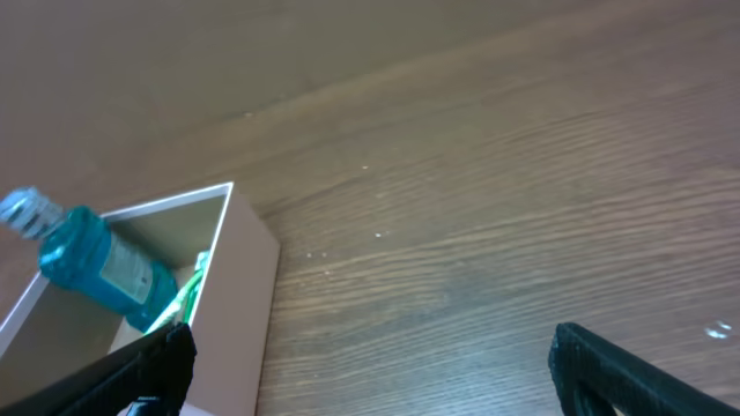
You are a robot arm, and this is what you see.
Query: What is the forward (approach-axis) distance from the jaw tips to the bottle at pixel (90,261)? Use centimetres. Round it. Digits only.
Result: 19
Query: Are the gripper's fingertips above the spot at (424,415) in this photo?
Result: yes
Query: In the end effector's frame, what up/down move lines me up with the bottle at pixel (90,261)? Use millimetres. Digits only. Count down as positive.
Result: 102
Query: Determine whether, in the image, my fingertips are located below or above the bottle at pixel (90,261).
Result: below
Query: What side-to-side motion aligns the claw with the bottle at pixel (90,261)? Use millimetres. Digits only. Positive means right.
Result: -234
